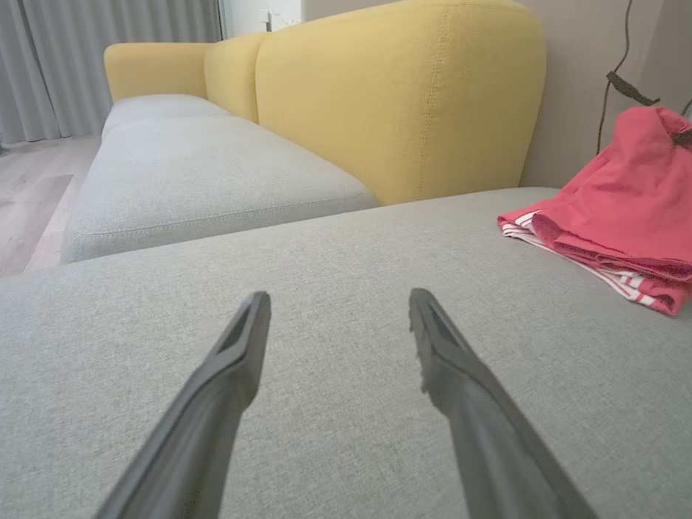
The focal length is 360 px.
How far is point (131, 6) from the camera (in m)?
2.77
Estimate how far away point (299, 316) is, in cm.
27.2
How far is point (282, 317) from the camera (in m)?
0.27
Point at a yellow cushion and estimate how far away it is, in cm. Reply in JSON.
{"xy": [400, 82], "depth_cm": 64.6}
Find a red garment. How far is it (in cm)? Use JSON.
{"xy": [646, 216], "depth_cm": 31.5}
